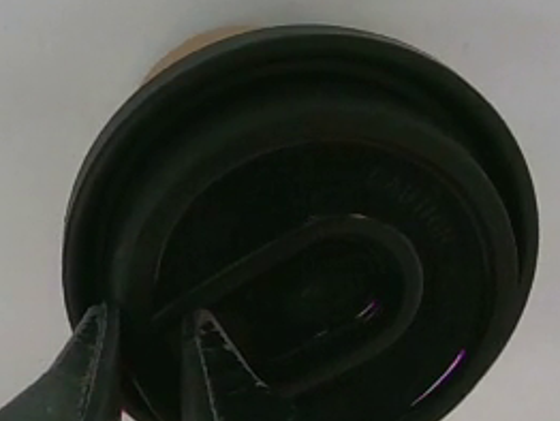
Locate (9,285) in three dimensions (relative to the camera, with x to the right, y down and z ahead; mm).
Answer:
(-81, 23, 244)

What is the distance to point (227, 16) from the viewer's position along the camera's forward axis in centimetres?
23.8

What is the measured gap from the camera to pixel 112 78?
233 mm

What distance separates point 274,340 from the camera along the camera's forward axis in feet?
0.49

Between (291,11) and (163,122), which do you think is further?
(291,11)

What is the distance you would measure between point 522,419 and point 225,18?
0.647ft

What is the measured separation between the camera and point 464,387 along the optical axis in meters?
0.16

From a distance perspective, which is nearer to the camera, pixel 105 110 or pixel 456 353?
pixel 456 353

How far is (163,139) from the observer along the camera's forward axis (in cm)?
13.8

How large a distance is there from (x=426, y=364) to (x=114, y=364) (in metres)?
0.06

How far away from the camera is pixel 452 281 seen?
147mm

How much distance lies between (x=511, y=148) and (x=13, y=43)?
137 mm

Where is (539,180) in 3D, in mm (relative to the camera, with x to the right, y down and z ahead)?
(86, -10, 295)

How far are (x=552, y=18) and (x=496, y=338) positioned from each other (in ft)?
0.51

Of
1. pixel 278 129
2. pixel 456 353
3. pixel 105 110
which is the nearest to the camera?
pixel 278 129

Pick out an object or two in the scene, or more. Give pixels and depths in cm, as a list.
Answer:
- takeout coffee (321,212): 14.0 cm

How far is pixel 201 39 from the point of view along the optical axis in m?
0.23

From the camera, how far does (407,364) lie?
152mm
